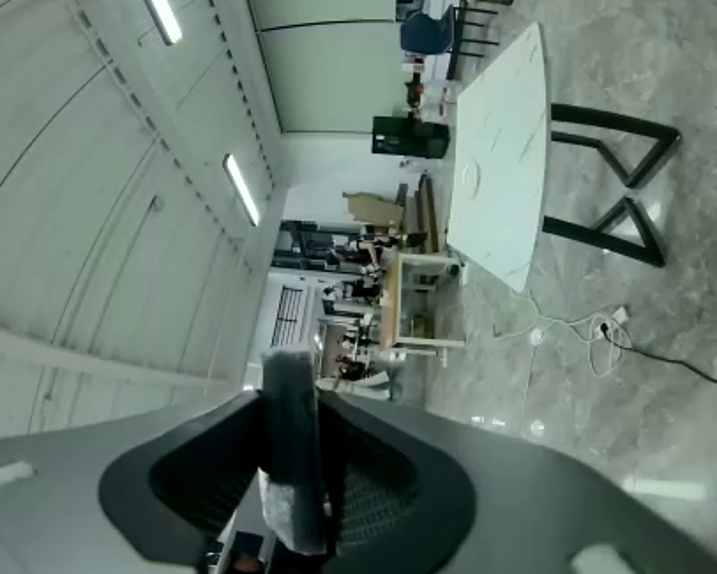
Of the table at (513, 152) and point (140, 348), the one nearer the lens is the table at (513, 152).
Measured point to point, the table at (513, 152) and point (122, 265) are 2.44 m apart.
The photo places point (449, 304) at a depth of 3.41 m.
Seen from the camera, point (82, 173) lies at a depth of 1.02 m.
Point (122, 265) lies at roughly 1.54 m from the camera.
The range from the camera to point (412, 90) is 3.38 m.
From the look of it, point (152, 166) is 1.68 m from the camera.
